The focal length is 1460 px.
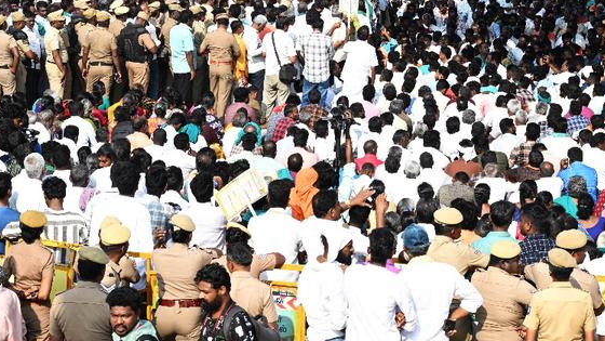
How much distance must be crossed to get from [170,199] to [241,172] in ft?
2.08

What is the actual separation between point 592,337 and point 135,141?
17.4ft

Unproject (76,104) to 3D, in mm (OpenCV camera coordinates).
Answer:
(-2074, -606, 13443)

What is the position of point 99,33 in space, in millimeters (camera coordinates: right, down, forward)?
(-2308, -1566, 16682)

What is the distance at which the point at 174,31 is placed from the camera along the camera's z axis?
1701 centimetres

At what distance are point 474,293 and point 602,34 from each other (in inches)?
505

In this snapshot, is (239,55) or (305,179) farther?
(239,55)

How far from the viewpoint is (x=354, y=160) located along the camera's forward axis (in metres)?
12.9

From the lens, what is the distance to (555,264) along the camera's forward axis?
8.06 metres

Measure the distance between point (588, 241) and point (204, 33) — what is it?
8.74 m

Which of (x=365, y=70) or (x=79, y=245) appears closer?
(x=79, y=245)

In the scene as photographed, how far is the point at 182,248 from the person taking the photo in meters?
8.65

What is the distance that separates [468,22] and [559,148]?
9.60 meters

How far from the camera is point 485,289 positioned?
8476mm

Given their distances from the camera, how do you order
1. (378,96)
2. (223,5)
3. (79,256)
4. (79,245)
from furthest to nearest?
(223,5) → (378,96) → (79,245) → (79,256)

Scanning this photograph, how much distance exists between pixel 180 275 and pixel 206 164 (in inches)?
103

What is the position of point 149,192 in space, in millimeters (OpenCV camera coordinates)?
(-1069, 150, 10253)

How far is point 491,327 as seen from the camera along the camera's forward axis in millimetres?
8503

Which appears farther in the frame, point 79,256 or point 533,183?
point 533,183

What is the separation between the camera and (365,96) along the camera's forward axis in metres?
14.7

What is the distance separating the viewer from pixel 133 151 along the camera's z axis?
38.2 ft

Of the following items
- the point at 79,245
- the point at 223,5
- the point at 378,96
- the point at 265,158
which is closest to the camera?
the point at 79,245

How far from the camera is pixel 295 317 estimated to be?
945 centimetres
